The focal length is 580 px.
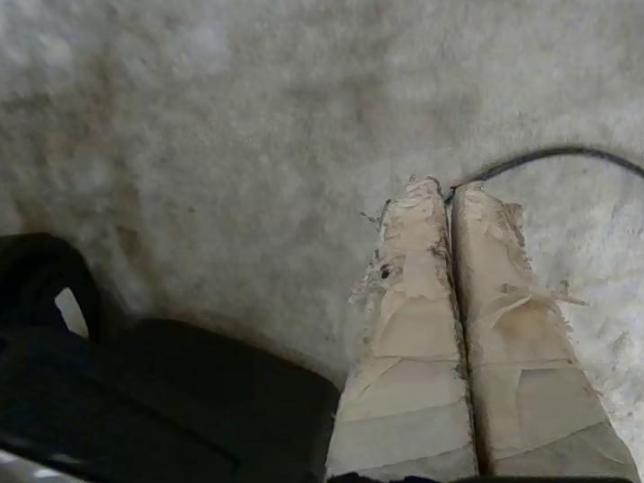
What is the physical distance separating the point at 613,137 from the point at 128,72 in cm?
36.5

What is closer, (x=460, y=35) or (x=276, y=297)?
(x=460, y=35)

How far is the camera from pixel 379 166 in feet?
1.465

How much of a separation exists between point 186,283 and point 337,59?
0.772 feet

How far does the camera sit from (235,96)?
44.0 cm

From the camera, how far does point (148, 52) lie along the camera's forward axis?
1.430ft

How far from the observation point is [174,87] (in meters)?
0.444

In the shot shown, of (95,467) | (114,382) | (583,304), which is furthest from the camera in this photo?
(583,304)

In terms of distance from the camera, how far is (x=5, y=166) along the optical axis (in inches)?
19.52

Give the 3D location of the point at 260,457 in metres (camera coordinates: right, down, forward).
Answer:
(-0.036, 0.128, 0.348)

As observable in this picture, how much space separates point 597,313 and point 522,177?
0.477 feet

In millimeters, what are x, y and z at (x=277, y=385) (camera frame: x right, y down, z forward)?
(-34, 115, 469)

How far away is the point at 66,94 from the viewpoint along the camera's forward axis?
1.512 ft

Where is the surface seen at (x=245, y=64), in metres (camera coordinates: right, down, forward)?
(-0.054, -0.129, 0.429)

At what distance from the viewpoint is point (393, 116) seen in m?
0.428

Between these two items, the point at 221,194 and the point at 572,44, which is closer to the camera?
the point at 572,44

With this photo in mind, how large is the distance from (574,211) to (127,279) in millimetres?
384

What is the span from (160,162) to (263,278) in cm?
12.6

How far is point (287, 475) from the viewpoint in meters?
0.347

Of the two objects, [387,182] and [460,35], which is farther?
[387,182]

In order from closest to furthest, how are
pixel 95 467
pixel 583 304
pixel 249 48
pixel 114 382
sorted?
pixel 95 467, pixel 114 382, pixel 249 48, pixel 583 304

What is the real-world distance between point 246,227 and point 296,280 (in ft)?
0.204

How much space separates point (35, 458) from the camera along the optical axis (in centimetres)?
28.1
